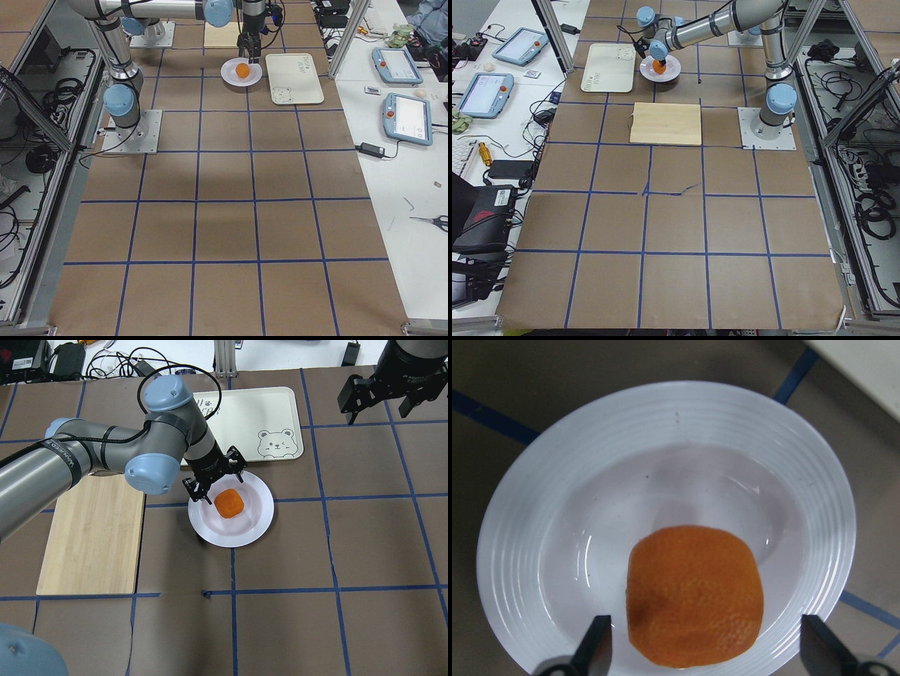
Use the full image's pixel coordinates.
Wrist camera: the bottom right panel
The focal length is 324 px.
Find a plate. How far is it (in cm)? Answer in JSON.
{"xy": [529, 501], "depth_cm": 16.9}
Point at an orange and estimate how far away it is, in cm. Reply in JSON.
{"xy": [694, 596], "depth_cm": 16.4}
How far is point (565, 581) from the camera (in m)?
0.202
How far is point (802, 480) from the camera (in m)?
0.199
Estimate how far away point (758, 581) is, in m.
0.189
